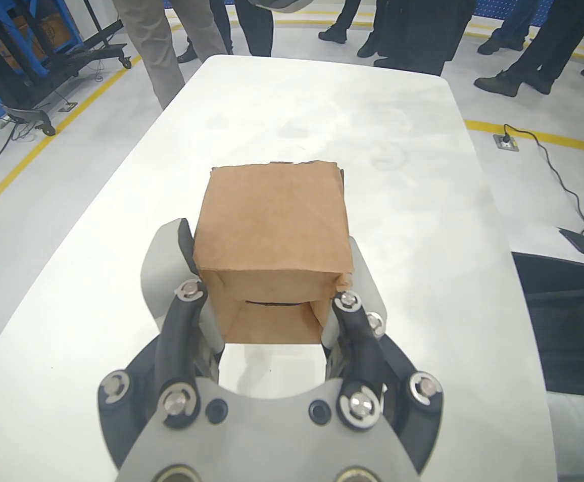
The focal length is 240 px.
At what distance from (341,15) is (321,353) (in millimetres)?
2676

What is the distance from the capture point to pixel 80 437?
0.609 ft

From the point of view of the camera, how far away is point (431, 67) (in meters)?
1.120

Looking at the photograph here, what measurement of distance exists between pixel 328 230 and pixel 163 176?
35.5 centimetres

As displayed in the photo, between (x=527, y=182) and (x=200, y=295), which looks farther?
(x=527, y=182)

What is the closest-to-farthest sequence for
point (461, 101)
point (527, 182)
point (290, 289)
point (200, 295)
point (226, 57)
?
1. point (200, 295)
2. point (290, 289)
3. point (226, 57)
4. point (527, 182)
5. point (461, 101)

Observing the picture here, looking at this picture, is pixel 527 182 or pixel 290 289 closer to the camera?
pixel 290 289

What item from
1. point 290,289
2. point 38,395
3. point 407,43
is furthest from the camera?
point 407,43

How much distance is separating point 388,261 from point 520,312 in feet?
0.513

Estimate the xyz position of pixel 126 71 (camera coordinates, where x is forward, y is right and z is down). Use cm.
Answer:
(189.8, -142.8, -147.2)

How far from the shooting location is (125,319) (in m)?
0.249

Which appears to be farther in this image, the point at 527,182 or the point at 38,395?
the point at 527,182

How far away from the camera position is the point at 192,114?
0.461 m

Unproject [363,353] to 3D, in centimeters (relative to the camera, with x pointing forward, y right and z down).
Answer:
(7.4, 2.2, 3.4)

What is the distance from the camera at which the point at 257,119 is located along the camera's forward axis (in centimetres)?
45.9

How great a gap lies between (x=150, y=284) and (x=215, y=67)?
0.668m

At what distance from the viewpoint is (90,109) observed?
1.592 m

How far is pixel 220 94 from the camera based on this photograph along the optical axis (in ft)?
1.656

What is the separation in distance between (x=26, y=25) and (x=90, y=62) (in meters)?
0.555

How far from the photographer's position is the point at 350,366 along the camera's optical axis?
0.071 meters

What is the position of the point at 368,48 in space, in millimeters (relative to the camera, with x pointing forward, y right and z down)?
(1909, 610, -1535)

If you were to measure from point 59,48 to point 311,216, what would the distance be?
3360mm

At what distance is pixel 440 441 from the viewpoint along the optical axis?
0.686ft
